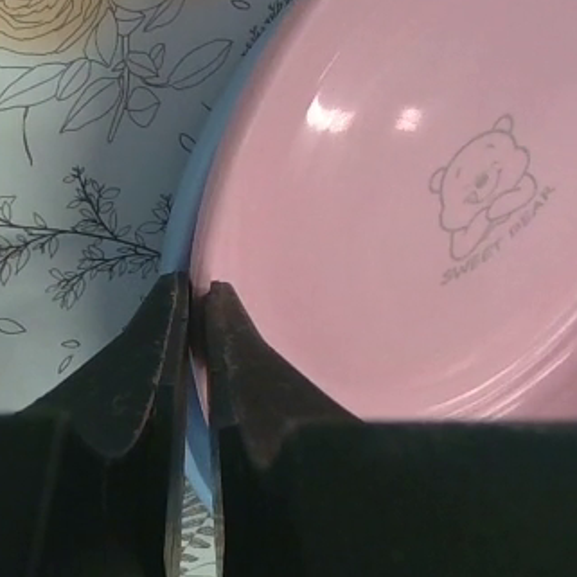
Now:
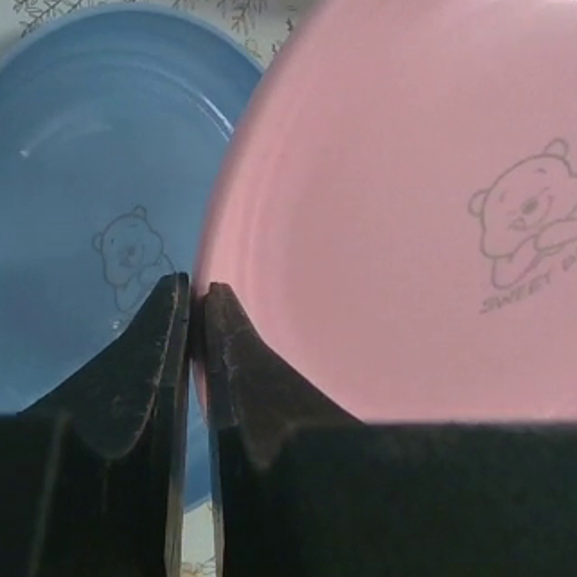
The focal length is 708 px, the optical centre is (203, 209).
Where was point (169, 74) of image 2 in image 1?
hidden
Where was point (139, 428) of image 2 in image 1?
on the gripper
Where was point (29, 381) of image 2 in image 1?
hidden
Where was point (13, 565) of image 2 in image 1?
on the gripper
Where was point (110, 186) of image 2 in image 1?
hidden
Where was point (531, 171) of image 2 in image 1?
moved
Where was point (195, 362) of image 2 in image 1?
on the gripper
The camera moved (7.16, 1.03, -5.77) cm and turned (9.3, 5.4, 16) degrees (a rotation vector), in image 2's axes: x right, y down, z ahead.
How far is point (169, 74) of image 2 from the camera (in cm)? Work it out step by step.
Match in image 1: hidden, so can't triangulate
Estimated depth ≈ 30.0 cm
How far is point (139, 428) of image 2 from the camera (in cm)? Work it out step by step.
Match in image 1: it moves with the camera, so can't triangulate
Estimated depth ≈ 7.3 cm
